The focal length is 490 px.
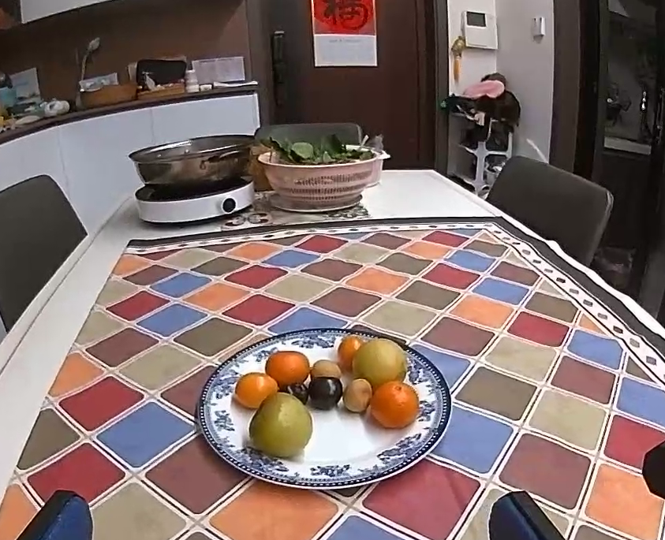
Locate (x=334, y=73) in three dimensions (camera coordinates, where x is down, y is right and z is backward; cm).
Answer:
(-104.2, 2.8, -242.1)

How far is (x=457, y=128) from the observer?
7.890 ft

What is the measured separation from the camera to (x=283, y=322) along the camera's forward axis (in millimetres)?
556

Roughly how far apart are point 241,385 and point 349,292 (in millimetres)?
259

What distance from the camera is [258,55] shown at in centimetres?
214.2

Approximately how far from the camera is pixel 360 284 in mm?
651

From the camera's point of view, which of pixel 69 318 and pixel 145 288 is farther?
pixel 145 288

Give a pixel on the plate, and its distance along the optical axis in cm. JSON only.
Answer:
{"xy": [419, 445], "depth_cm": 34.7}

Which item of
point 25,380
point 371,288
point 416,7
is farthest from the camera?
point 416,7

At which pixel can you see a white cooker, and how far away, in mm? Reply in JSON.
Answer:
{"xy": [196, 202], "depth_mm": 885}

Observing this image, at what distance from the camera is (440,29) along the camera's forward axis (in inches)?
88.33

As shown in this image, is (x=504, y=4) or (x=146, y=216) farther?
(x=504, y=4)

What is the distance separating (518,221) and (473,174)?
1.490 metres

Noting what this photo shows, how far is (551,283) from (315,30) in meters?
2.120

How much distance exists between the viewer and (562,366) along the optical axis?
46.8 cm

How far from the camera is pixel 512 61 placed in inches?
85.15

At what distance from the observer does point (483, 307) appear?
59.2 centimetres

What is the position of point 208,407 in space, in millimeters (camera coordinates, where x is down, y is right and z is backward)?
(116, -106, -393)

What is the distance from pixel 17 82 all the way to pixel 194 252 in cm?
196.8

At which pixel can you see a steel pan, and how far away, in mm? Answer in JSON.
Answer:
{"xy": [196, 155], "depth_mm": 858}
